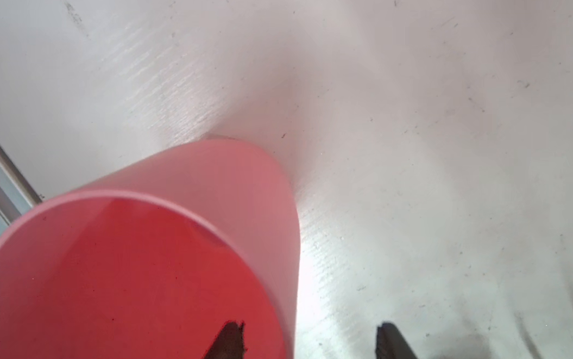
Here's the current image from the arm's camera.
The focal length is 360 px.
distance from camera to the surface at x=338, y=117: 17.4 centimeters
depth to the surface at x=525, y=192: 17.4 centimeters
further back: the surface at x=490, y=340 or the surface at x=490, y=119: the surface at x=490, y=340
